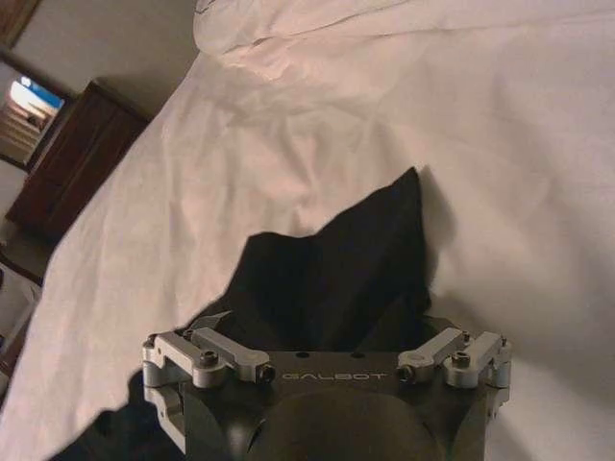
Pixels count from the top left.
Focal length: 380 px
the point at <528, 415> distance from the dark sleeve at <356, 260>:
13 cm
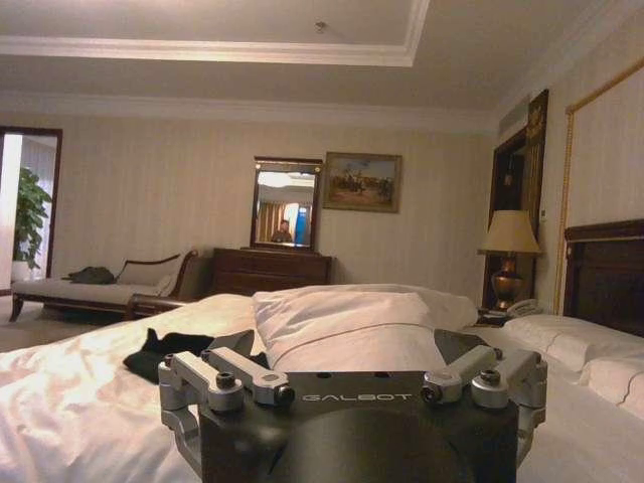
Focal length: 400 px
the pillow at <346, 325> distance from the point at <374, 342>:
8 cm
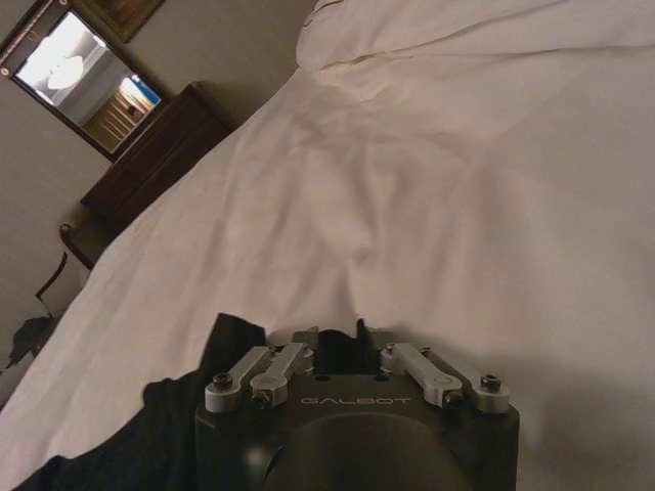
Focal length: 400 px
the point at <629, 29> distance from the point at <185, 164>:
285 cm
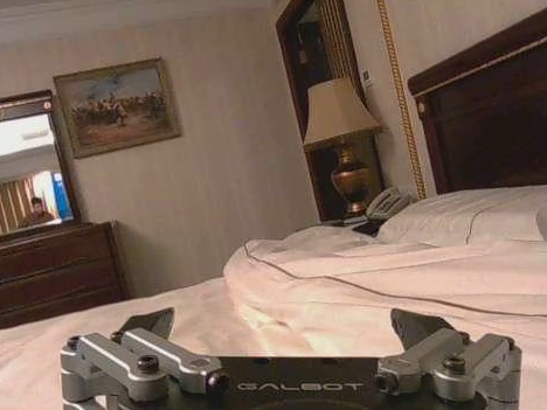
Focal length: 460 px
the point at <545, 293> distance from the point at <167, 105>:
320 cm
